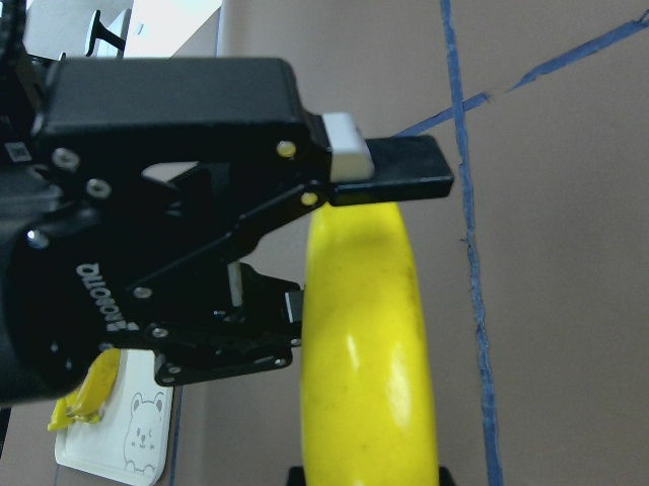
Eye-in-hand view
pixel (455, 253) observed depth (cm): 34
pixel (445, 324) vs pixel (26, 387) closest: pixel (26, 387)
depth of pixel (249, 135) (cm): 11
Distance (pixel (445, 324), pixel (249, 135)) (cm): 27
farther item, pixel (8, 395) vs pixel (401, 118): pixel (401, 118)
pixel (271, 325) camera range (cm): 20
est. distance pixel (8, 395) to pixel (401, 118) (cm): 35
